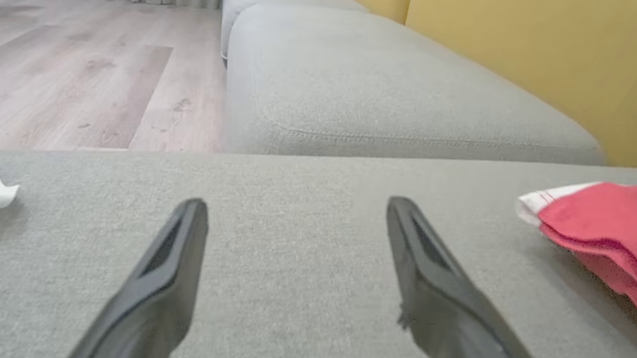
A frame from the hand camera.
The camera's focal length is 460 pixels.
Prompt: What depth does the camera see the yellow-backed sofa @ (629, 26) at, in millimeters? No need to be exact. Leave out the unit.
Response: 737

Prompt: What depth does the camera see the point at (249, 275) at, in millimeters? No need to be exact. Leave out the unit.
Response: 249

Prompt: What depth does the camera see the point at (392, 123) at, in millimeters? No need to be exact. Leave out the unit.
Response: 629

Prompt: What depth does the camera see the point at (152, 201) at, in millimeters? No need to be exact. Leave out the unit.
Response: 308

